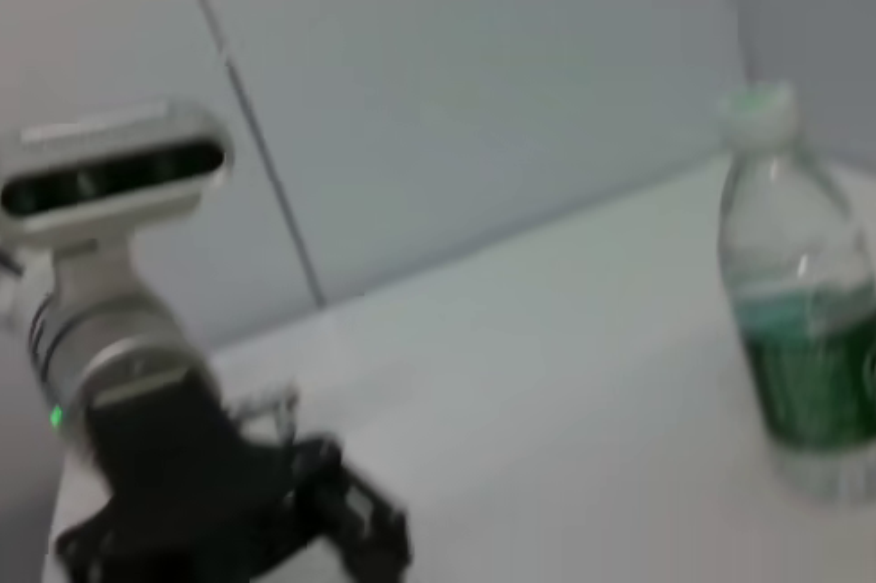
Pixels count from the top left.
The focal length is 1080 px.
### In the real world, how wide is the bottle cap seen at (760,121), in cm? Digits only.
3.0

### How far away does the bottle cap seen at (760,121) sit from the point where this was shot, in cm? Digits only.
41.9

